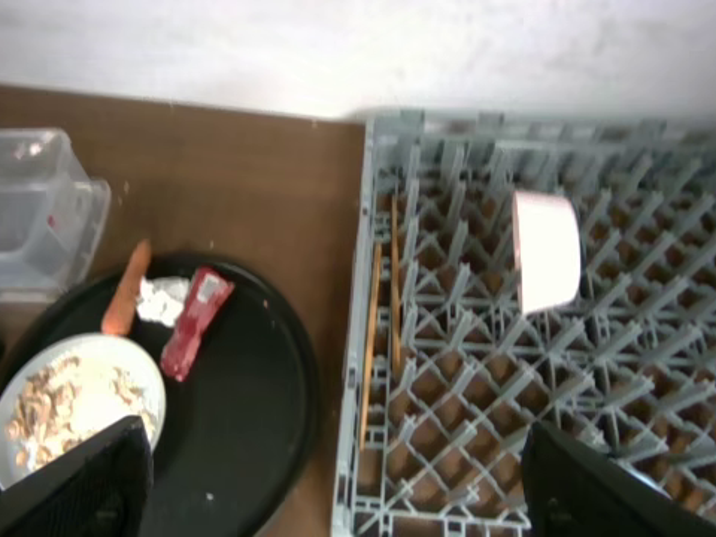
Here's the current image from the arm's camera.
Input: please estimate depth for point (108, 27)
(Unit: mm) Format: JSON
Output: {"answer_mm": 654}
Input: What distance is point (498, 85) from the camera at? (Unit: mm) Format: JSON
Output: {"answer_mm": 636}
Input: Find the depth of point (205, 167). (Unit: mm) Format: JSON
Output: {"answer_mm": 691}
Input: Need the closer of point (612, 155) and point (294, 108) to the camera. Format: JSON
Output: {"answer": "point (612, 155)"}
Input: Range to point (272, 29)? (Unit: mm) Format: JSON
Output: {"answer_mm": 616}
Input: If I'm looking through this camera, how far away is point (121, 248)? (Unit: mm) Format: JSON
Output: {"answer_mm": 621}
